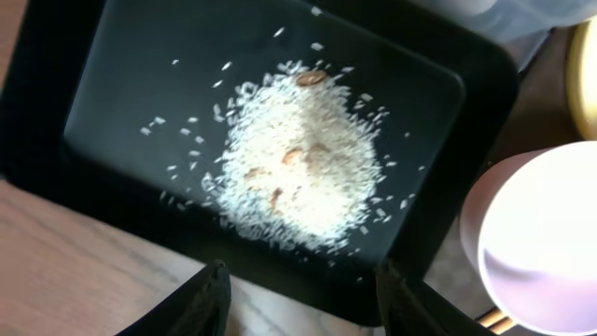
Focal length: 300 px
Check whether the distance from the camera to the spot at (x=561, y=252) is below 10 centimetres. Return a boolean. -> False
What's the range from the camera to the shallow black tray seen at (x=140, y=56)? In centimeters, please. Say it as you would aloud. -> Twenty centimetres.
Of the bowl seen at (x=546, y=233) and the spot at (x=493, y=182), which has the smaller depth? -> The spot at (x=493, y=182).
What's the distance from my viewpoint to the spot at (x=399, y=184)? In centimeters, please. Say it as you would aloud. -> Twenty-two centimetres.
